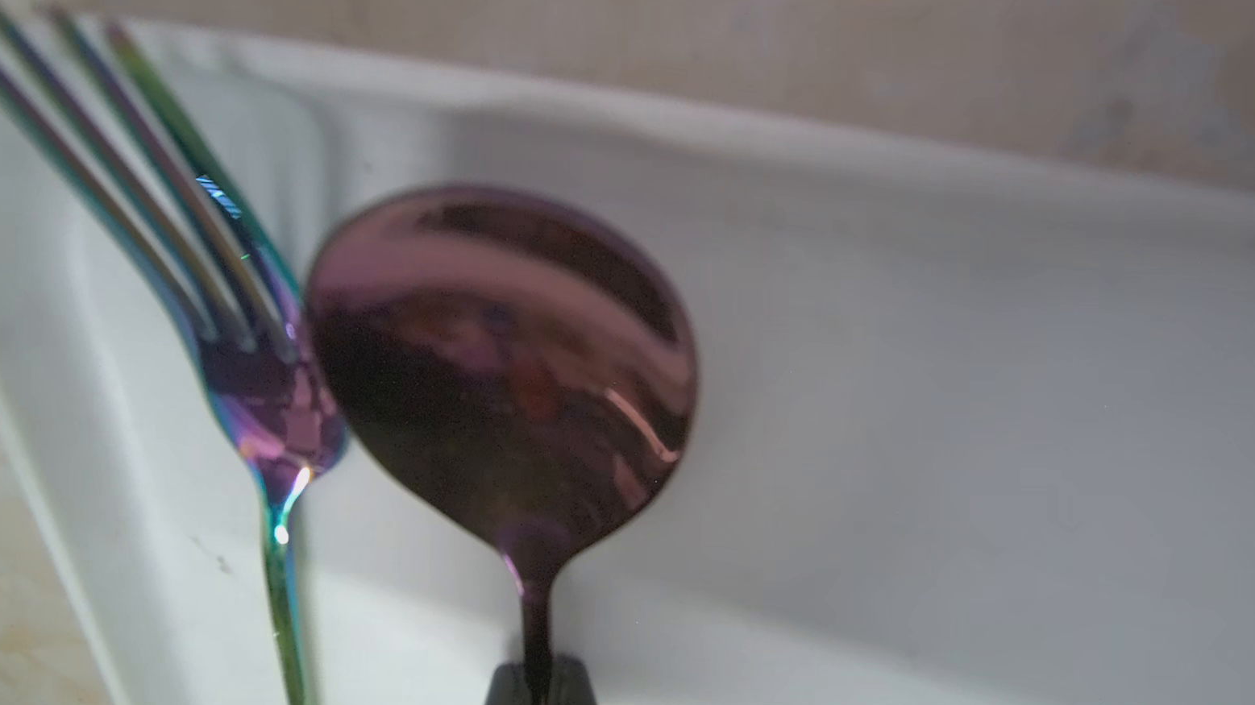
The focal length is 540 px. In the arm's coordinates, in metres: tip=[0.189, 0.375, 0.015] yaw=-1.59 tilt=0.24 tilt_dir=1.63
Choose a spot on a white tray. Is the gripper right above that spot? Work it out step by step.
White tray: pixel (954, 353)
Where the gripper would land: (552, 659)
Error right in the picture ≈ 0.041 m
Error up in the picture ≈ 0.064 m
Picture right, in the arm's axes = (cos(yaw), sin(yaw)) = (cos(-1.59), sin(-1.59)) = (-0.019, -1.000)
Picture up, in the arm's axes = (-sin(yaw), cos(yaw)) = (1.000, -0.019)
Move = error right × picture right + error up × picture up = 0.041 × (-0.019, -1.000) + 0.064 × (1.000, -0.019) = (0.063, -0.042) m
New position = tip + move = (0.189, 0.375) + (0.063, -0.042) = (0.252, 0.333) m
Distance to move = √(0.063² + (-0.042)²) = 0.076 m
Lined up (within 0.02 m)? 0.076 ≥ 0.02, so no
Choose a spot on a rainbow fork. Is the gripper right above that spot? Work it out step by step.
Rainbow fork: pixel (276, 404)
Where the gripper would land: (552, 659)
Error right in the picture ≈ -0.035 m
Error up in the picture ≈ 0.050 m
Picture right, in the arm's axes = (cos(yaw), sin(yaw)) = (cos(-1.59), sin(-1.59)) = (-0.019, -1.000)
Picture up, in the arm's axes = (-sin(yaw), cos(yaw)) = (1.000, -0.019)
Move = error right × picture right + error up × picture up = -0.035 × (-0.019, -1.000) + 0.050 × (1.000, -0.019) = (0.051, 0.034) m
New position = tip + move = (0.189, 0.375) + (0.051, 0.034) = (0.240, 0.409) m
Distance to move = √(0.051² + 0.034²) = 0.061 m
Lined up (within 0.02 m)? 0.061 ≥ 0.02, so no
